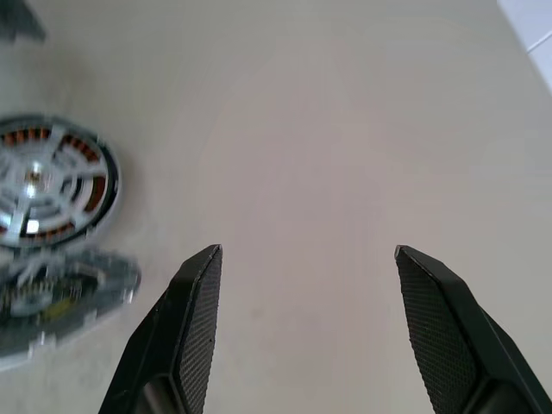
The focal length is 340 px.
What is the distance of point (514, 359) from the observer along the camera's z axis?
0.212ft

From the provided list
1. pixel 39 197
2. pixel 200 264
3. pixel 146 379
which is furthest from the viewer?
pixel 39 197

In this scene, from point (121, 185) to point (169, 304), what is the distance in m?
0.181

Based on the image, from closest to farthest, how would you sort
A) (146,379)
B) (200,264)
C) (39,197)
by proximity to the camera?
(146,379)
(200,264)
(39,197)

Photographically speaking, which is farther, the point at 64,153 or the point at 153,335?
the point at 64,153

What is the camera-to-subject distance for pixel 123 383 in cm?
6.1

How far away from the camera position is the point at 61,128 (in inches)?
8.84

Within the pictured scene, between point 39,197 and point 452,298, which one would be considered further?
point 39,197

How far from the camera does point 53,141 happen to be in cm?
22.1

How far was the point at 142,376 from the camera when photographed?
2.43 inches

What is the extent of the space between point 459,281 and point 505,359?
0.065ft

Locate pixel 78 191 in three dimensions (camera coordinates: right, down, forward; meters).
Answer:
(-0.126, -0.009, 0.220)

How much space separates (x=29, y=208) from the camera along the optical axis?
20.4cm

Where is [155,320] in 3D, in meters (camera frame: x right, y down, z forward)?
(-0.025, 0.024, 0.073)

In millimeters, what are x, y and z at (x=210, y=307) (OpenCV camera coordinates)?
(-16, 27, 91)

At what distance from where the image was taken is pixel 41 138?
8.61 inches

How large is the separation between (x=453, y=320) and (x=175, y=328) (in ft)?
0.192

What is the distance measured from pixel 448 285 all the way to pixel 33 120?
0.252 meters

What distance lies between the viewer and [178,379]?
0.064 metres

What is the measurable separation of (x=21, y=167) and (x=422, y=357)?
0.780ft

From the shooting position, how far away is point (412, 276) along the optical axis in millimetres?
95

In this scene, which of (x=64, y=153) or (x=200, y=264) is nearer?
(x=200, y=264)

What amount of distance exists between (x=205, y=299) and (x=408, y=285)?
57 mm
